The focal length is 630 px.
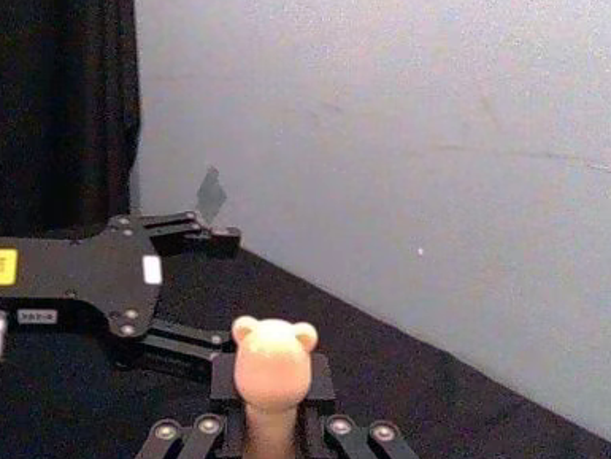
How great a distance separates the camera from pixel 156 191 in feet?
2.965

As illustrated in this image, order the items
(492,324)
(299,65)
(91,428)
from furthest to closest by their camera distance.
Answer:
(299,65) > (492,324) > (91,428)

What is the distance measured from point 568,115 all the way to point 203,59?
463 millimetres

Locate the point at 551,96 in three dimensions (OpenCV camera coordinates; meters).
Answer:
(0.166, -0.091, 0.436)

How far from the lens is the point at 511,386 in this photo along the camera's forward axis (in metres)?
0.499

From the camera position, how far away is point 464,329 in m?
0.525

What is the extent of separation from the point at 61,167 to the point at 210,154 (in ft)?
0.917

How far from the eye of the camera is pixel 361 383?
482 mm

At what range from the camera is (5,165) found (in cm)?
85.6

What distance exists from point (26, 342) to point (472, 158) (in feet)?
1.252

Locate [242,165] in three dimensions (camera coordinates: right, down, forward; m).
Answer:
(-0.075, -0.075, 0.727)

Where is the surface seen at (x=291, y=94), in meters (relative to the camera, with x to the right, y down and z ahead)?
(-0.015, -0.140, 0.639)

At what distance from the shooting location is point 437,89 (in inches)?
19.85

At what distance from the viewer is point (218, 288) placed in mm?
634

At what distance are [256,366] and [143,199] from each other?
0.841m

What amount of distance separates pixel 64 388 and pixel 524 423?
31.9 centimetres

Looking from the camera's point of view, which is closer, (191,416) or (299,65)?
(191,416)

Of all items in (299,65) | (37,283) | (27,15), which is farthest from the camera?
(27,15)

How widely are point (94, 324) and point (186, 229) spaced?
82 millimetres

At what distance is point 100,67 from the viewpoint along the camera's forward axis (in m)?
0.860

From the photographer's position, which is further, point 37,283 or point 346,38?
point 346,38

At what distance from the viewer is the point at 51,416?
0.409 metres

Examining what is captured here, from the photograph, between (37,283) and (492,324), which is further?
(492,324)
